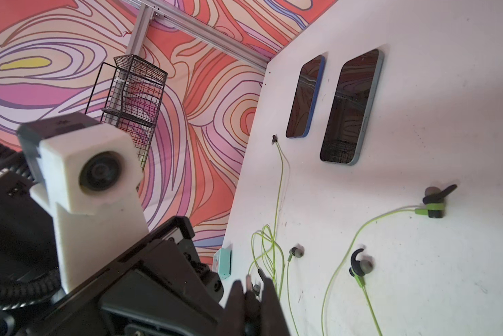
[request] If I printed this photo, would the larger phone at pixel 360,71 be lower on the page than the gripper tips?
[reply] No.
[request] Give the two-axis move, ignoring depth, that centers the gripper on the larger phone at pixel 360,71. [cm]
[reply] Right by 14.6 cm; up by 5.0 cm.
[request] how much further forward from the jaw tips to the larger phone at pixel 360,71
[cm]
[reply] Around 28.2 cm.
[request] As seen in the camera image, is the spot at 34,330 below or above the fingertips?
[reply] Below.
